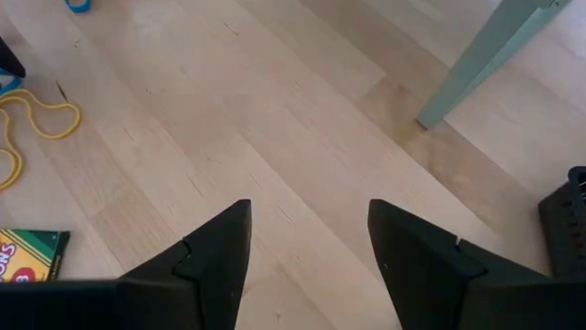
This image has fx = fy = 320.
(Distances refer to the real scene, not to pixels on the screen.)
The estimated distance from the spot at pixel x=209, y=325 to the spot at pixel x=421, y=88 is 11.2 inches.
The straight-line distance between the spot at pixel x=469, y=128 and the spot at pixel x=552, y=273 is 5.0 inches.
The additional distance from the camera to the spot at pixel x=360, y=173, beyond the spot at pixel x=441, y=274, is 7.9 inches.
